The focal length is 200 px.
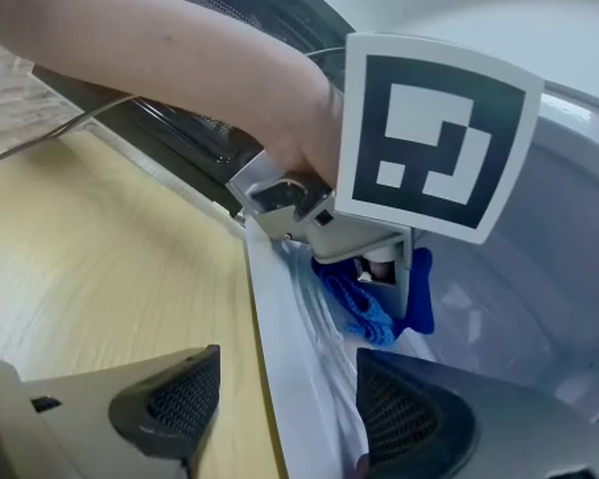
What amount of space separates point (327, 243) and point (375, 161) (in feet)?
0.174

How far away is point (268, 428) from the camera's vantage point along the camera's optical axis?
9.1 centimetres

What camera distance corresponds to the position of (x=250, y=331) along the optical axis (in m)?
0.144

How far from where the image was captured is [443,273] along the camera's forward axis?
29.4cm

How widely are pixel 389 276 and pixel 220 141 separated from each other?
21.4cm

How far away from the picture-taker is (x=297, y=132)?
0.382 ft

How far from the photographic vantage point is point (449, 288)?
0.280m

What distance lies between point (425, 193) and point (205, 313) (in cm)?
15.0

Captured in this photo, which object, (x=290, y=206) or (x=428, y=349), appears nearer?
(x=290, y=206)

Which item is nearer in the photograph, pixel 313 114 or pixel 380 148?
pixel 380 148

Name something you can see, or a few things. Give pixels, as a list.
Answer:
- cloth (362, 308)

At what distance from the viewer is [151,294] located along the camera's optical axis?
0.341 feet

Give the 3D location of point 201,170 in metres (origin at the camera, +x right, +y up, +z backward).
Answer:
(-0.111, 0.080, -0.206)

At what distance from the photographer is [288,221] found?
14.4 cm

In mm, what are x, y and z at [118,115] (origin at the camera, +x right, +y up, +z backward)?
(-196, 143, -151)

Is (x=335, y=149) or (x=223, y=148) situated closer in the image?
(x=335, y=149)

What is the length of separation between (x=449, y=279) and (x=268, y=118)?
0.343m

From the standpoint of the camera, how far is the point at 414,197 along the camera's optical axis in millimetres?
85
